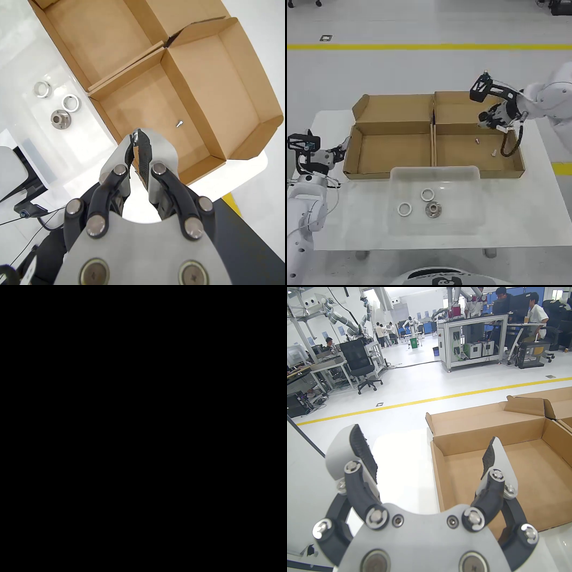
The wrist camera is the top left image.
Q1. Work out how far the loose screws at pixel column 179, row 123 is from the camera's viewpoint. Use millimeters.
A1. approx. 363 millimeters

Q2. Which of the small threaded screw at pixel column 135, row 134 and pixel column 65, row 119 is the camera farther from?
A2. pixel column 65, row 119

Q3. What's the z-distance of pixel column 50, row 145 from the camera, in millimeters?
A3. approx. 387 millimeters

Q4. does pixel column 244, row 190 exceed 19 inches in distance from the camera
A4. yes

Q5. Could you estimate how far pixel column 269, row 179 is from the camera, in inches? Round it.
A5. approx. 44 inches

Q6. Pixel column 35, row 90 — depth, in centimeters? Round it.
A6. approx. 35 centimeters

